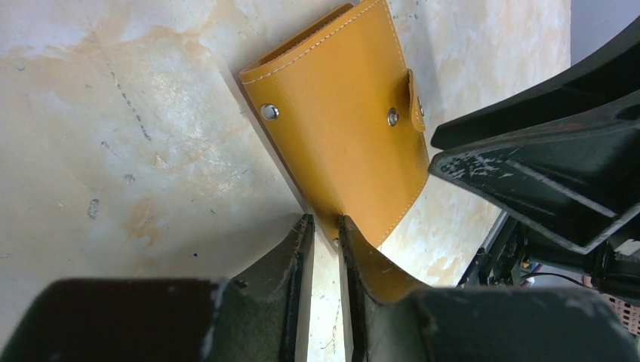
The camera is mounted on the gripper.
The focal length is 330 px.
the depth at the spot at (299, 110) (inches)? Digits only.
4.8

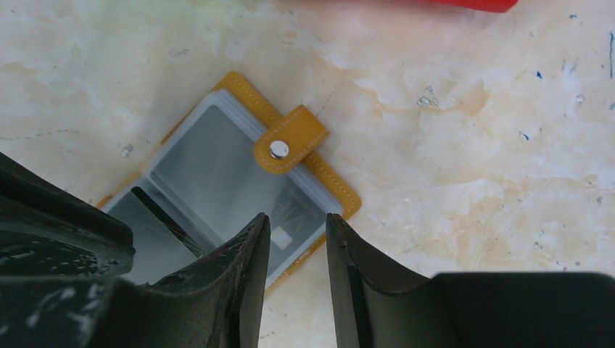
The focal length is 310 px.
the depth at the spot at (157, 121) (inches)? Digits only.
7.0

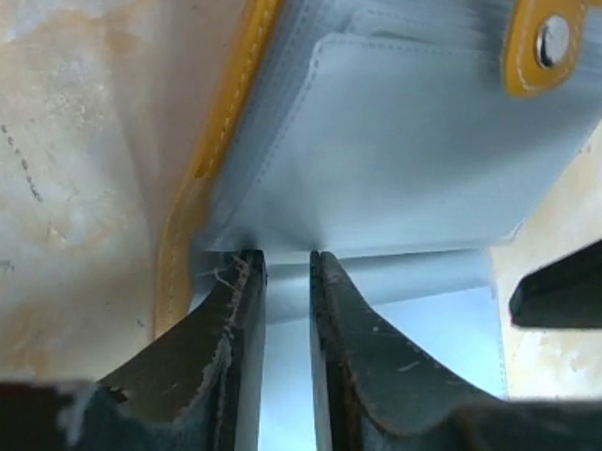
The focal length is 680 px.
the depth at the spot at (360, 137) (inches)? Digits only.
5.1

